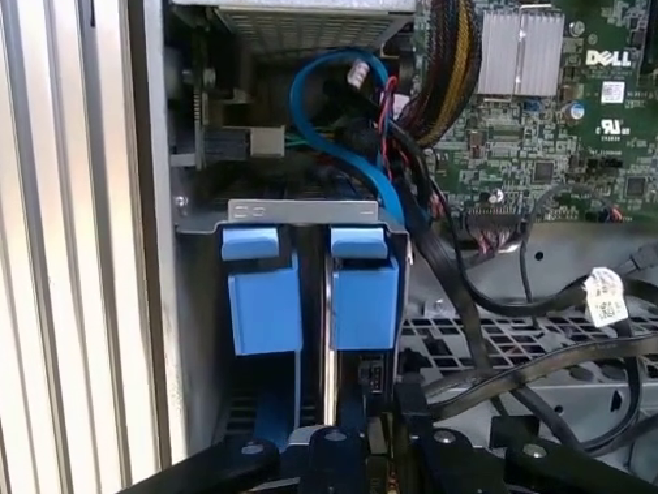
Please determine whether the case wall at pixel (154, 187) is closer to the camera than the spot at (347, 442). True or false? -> false
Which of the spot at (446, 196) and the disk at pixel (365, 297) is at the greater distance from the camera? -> the spot at (446, 196)
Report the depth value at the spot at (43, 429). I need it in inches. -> 13.3 inches
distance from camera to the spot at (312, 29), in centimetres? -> 15.3 centimetres
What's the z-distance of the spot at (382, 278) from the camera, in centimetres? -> 15.8 centimetres
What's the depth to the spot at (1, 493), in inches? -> 13.6 inches
